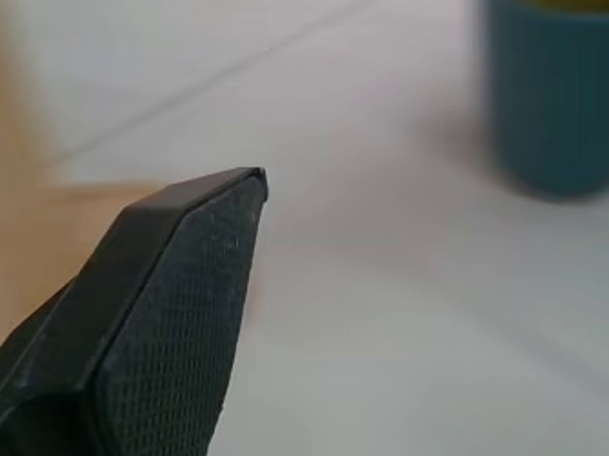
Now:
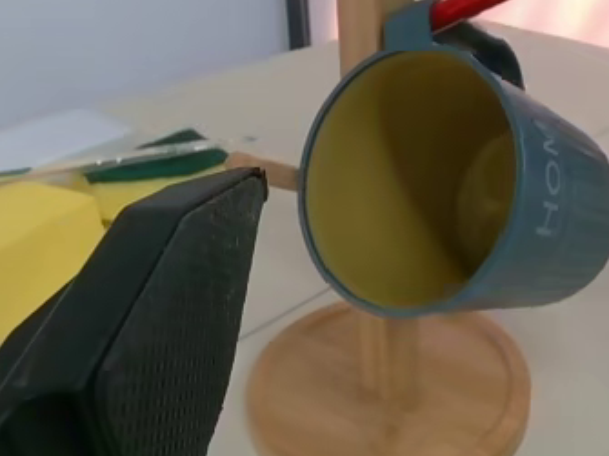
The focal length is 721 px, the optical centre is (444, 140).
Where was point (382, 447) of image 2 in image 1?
hidden
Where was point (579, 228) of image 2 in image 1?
moved
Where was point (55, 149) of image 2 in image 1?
out of view
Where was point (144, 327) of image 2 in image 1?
on the gripper
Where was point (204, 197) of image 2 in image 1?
on the gripper
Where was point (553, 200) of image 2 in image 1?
moved
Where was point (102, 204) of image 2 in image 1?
out of view
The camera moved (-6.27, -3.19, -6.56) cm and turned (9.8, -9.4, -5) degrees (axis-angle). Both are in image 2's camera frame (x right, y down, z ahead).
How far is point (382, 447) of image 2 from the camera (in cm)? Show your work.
Match in image 1: hidden, so can't triangulate
Depth: about 29.1 cm
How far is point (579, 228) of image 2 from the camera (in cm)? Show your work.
Match in image 1: it moved, so can't triangulate
Depth: about 21.4 cm
